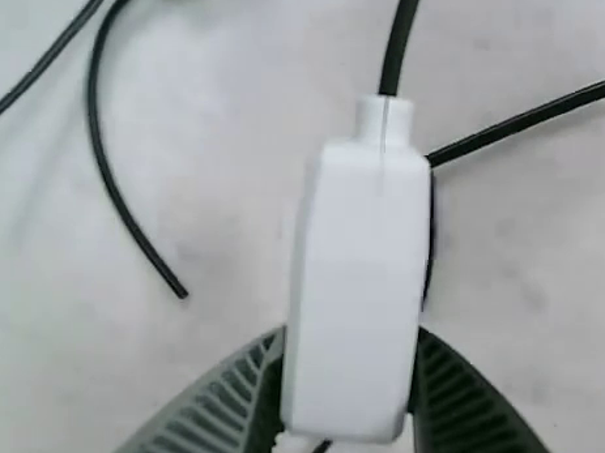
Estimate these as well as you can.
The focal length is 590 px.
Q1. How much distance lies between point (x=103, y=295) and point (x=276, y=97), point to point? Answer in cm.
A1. 9.4

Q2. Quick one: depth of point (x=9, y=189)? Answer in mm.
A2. 230

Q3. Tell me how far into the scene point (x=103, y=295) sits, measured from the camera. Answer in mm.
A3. 219

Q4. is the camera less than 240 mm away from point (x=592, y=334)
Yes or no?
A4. Yes

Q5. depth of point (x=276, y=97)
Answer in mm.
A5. 206

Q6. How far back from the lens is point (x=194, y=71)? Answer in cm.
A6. 21.4

